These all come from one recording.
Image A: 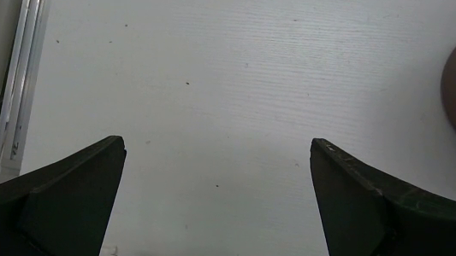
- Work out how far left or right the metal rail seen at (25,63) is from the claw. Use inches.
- Left: 10.1 in.
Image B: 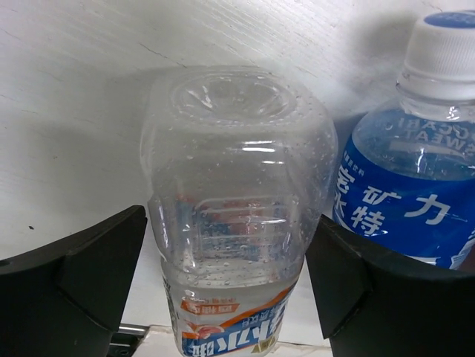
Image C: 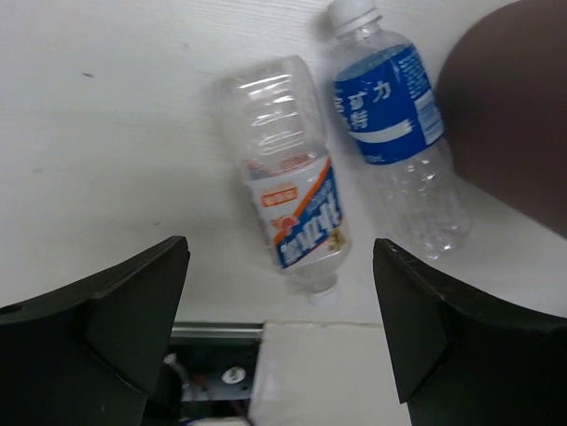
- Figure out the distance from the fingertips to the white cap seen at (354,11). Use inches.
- 6.6 in.
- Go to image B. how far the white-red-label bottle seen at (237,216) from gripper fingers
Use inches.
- 2.0 in.
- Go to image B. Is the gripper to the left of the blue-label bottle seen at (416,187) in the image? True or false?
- True.
